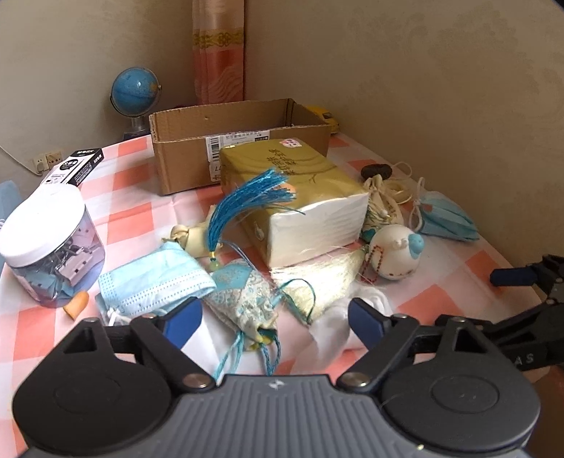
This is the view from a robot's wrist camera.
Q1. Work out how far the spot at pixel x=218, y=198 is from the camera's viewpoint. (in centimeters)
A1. about 31.1 cm

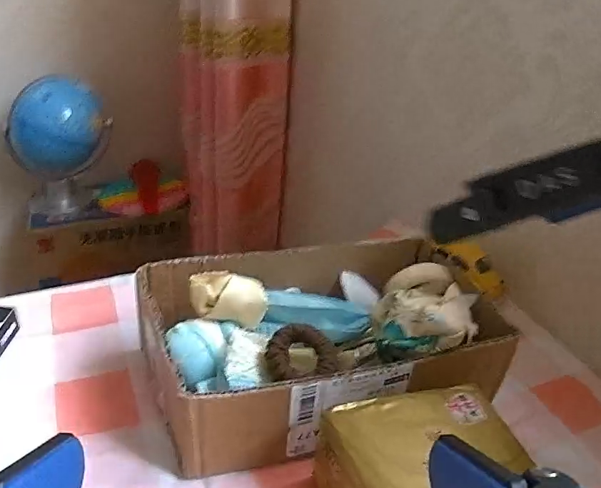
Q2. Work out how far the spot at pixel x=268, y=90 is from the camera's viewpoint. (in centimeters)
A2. about 89.9 cm

